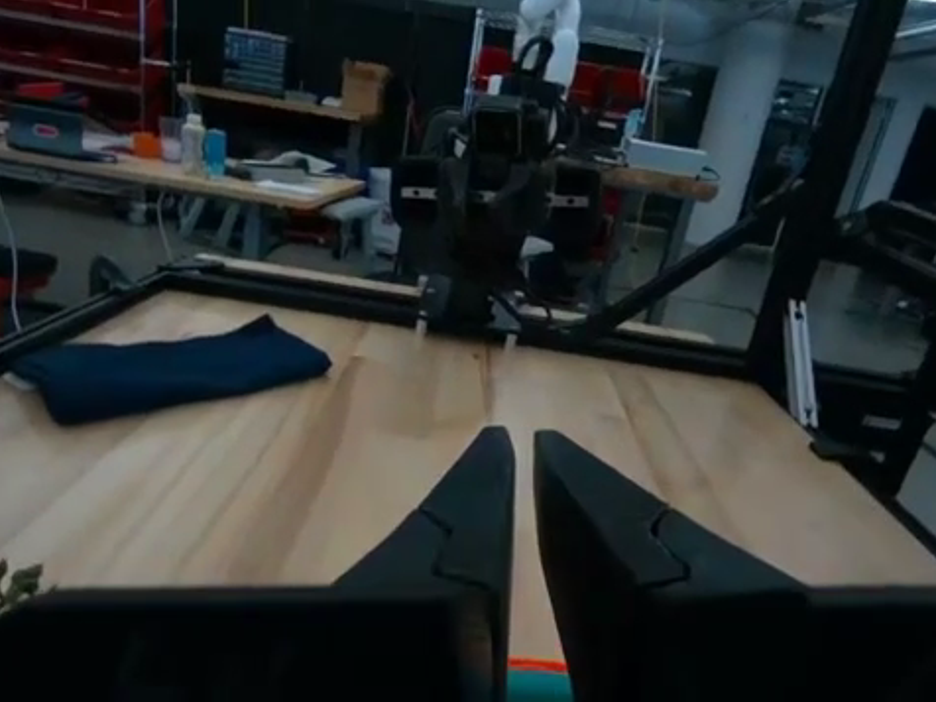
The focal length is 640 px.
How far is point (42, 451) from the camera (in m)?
0.417
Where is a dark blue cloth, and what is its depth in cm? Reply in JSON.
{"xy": [99, 380], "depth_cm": 47.5}
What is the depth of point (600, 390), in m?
0.677
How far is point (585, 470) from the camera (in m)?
0.088
